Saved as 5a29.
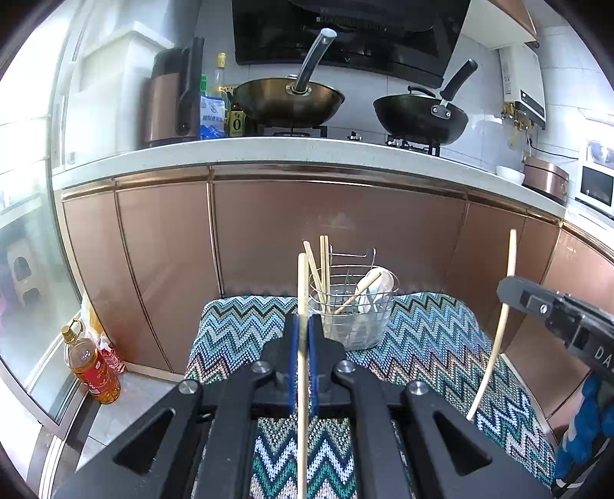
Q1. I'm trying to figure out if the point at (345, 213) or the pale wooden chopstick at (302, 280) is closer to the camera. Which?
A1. The pale wooden chopstick at (302, 280)

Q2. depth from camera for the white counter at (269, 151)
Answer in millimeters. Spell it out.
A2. Three hundred ninety-one millimetres

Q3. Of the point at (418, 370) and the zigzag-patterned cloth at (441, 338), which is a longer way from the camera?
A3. The zigzag-patterned cloth at (441, 338)

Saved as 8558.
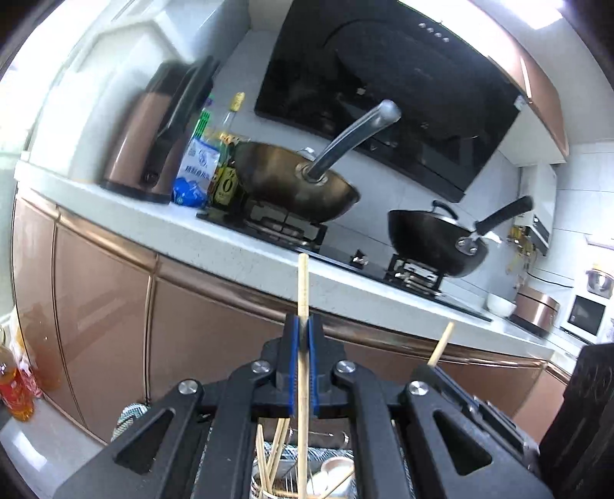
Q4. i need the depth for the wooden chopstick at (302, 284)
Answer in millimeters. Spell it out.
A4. One hundred twenty-five millimetres

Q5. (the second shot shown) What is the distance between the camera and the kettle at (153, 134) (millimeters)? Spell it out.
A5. Two hundred eighty-two millimetres

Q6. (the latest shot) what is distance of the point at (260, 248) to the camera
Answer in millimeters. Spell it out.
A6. Two hundred eighty-nine millimetres

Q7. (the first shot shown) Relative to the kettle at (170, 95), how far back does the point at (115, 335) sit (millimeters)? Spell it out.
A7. Two hundred forty-one millimetres

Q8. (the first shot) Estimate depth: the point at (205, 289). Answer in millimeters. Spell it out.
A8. Five hundred twenty-three millimetres

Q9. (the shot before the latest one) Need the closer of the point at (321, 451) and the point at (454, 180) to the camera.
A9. The point at (321, 451)

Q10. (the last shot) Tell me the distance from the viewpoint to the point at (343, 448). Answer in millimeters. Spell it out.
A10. Three hundred sixty-five millimetres

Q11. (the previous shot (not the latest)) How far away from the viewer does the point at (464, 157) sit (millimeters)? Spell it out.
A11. Nine hundred eighteen millimetres

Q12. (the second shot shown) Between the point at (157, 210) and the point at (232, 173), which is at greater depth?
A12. The point at (232, 173)

